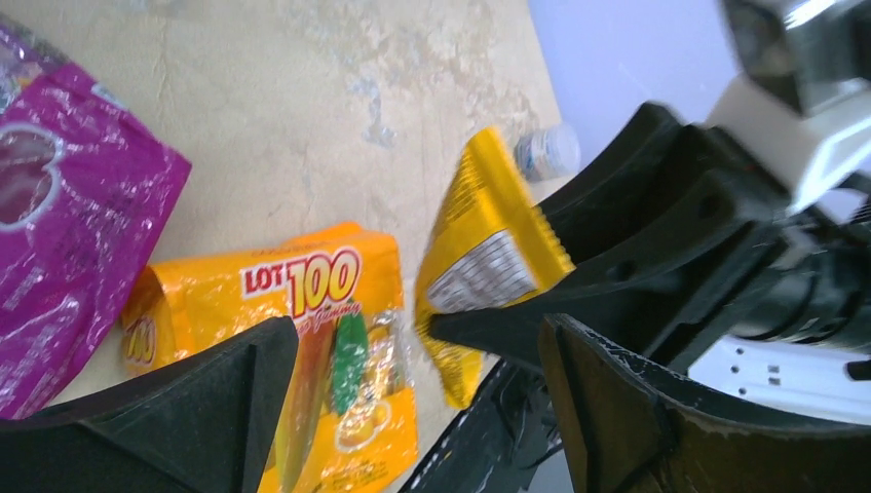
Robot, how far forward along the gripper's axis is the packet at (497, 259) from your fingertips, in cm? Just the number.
1.5
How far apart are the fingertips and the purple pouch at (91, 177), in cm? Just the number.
13.6
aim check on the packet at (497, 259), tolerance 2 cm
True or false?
false
